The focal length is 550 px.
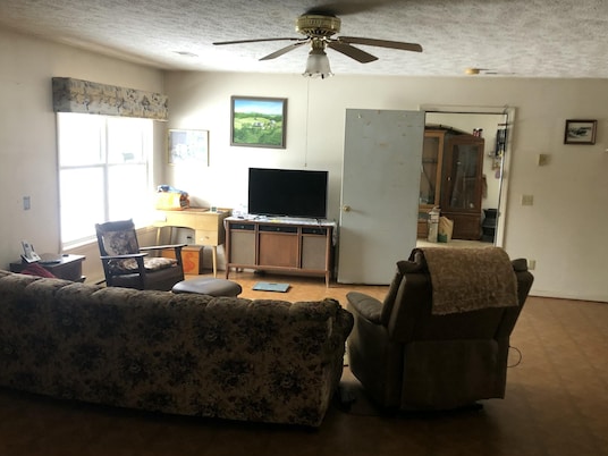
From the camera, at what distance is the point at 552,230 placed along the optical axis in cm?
615

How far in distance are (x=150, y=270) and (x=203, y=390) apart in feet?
7.43

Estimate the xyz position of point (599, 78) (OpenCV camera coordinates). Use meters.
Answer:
(3.15, -1.59, 5.80)

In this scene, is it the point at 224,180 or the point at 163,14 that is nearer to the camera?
the point at 163,14

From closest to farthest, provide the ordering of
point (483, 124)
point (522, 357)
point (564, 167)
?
point (522, 357) < point (564, 167) < point (483, 124)

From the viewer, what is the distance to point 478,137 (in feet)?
29.6

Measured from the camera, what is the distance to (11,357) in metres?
3.29

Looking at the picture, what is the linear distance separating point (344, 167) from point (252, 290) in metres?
1.71

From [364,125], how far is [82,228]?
315 cm

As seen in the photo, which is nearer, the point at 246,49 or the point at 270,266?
the point at 246,49

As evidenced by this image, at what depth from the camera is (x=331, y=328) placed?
119 inches

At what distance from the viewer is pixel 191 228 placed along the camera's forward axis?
663 centimetres

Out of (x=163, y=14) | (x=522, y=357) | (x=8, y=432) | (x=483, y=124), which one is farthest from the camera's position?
(x=483, y=124)

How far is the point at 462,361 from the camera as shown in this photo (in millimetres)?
3205

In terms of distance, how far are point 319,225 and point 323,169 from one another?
85 cm

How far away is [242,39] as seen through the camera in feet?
14.4

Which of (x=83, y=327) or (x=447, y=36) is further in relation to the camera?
(x=447, y=36)

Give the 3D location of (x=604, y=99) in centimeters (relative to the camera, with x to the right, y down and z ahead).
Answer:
(325, -139, 589)

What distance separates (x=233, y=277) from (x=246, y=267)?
0.84 feet

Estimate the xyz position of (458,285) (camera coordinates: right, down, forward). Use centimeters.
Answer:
(85, 31, 299)

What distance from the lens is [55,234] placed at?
5.06 m

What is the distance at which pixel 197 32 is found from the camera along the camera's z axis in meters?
4.14

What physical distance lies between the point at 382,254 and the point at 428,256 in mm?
3245
